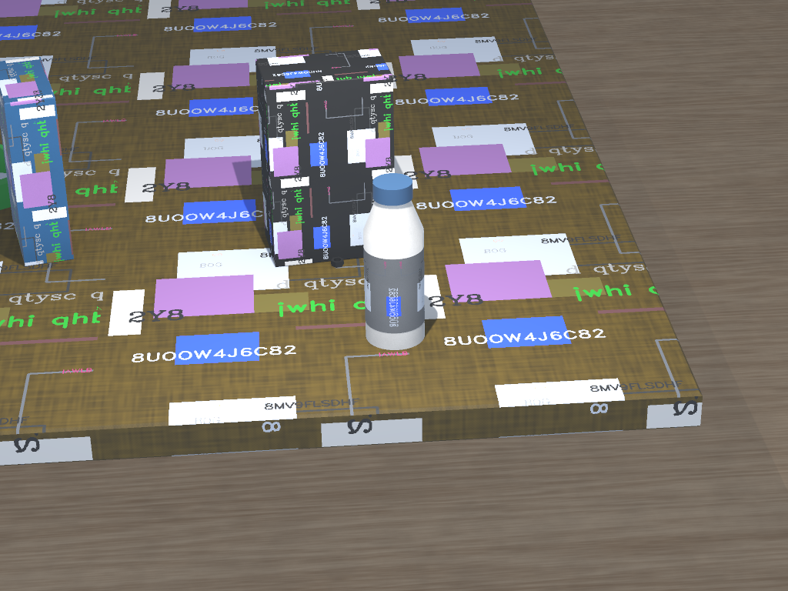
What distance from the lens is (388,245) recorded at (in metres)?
1.339

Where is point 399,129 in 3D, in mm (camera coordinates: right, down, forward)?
(5, -163, 1755)

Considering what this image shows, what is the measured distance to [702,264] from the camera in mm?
3334

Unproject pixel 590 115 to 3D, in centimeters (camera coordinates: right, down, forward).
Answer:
(43.6, -40.0, 395.9)

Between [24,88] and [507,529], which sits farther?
[507,529]

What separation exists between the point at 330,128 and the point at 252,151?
0.274 meters

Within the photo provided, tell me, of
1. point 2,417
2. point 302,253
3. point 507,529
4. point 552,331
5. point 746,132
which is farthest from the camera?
point 746,132

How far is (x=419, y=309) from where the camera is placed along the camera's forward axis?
4.513 ft

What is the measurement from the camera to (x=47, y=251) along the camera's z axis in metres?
1.512

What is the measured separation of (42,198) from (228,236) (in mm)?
166

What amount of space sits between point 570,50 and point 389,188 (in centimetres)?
305.1

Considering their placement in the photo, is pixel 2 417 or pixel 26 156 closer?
pixel 2 417

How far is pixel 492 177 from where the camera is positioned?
65.15 inches

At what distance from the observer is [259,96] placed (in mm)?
1479

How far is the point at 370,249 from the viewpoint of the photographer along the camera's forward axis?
1349 millimetres

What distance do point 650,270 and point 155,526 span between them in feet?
3.737

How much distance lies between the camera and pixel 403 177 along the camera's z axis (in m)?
1.344
